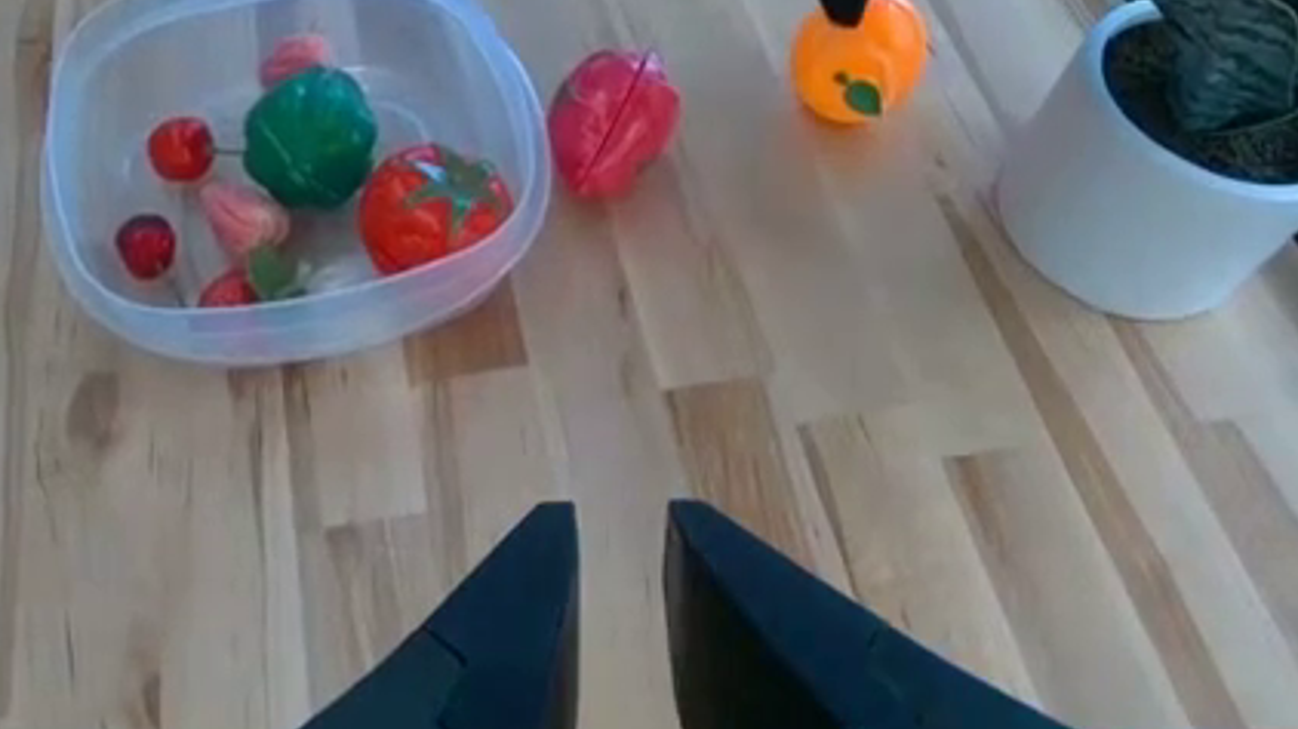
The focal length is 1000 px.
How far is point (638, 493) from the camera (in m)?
0.348
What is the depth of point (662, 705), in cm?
31.3
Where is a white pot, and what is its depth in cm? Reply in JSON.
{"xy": [1145, 232], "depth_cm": 35.5}
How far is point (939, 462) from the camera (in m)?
0.358
